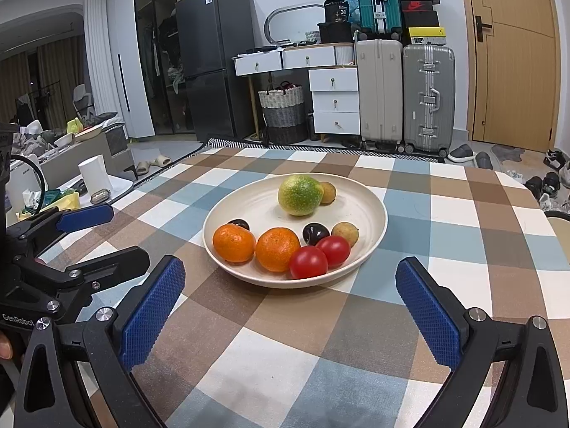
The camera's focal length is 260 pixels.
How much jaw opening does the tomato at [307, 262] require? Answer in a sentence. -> I'd say 3.1 cm.
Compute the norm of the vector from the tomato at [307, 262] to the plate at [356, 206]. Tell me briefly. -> approx 13.6 cm
